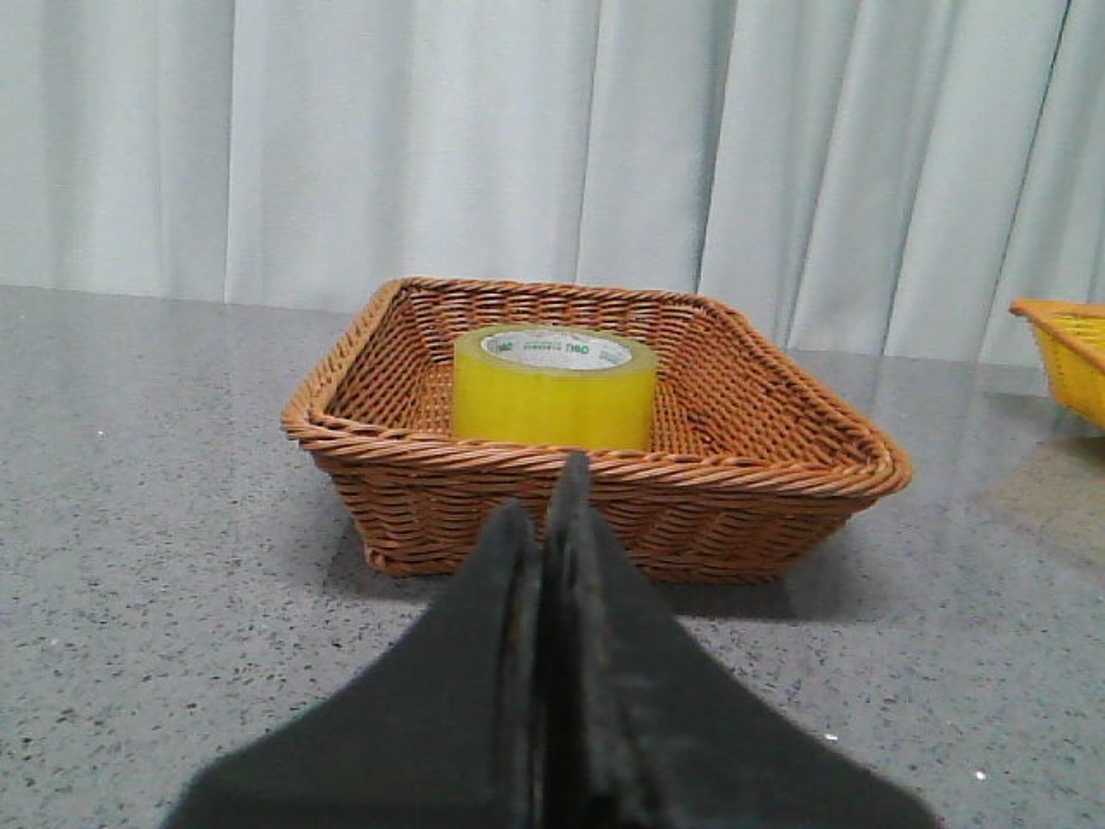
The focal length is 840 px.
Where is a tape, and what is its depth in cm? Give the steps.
Position in the image: (553, 384)
Endpoints: (453, 379), (655, 394)
Size in pixels = sqrt((655 - 453)^2 + (394 - 379)^2) = 203 px
True size ≈ 10.5 cm
Distance = focal length * true size / size in pixels = 840 * 10.5 / 203 = 43.4 cm
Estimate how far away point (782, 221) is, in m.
0.78
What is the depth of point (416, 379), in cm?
53.9
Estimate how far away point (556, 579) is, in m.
0.10
